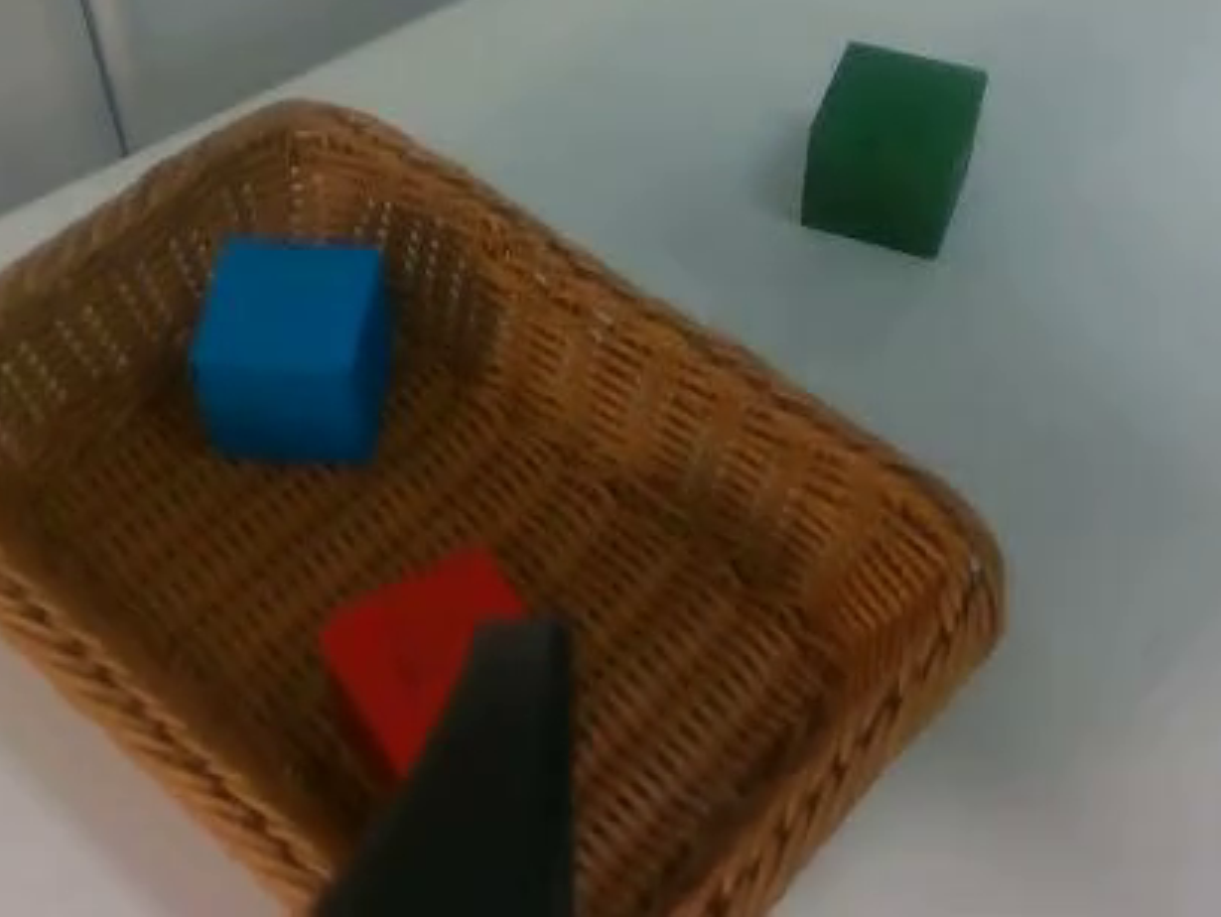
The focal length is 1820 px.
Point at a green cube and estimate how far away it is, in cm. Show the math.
Location: (888, 156)
Opposite edges: (865, 239), (914, 57)
Apparent span = √((914 − 865)² + (239 − 57)²) = 188 px
Physical span ≈ 6.5 cm
Depth = focal length × physical span ÷ apparent span = 1820 × 6.5 ÷ 188 = 62.9 cm
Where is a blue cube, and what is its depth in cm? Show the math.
Location: (293, 334)
Opposite edges: (283, 461), (297, 244)
Apparent span = √((297 − 283)² + (461 − 244)²) = 217 px
Physical span ≈ 6.7 cm
Depth = focal length × physical span ÷ apparent span = 1820 × 6.7 ÷ 217 = 56.2 cm
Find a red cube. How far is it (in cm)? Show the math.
Location: (397, 641)
Opposite edges: (348, 706), (525, 607)
Apparent span = √((525 − 348)² + (706 − 607)²) = 203 px
Physical span ≈ 5.1 cm
Depth = focal length × physical span ÷ apparent span = 1820 × 5.1 ÷ 203 = 45.7 cm
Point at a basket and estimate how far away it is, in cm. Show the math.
Location: (775, 590)
Opposite edges: (179, 798), (622, 284)
Apparent span = √((622 − 179)² + (798 − 284)²) = 679 px
Physical span ≈ 19.4 cm
Depth = focal length × physical span ÷ apparent span = 1820 × 19.4 ÷ 679 = 52.0 cm
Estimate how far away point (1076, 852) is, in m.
0.49
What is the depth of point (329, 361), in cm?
53.0
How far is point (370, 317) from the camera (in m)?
0.55
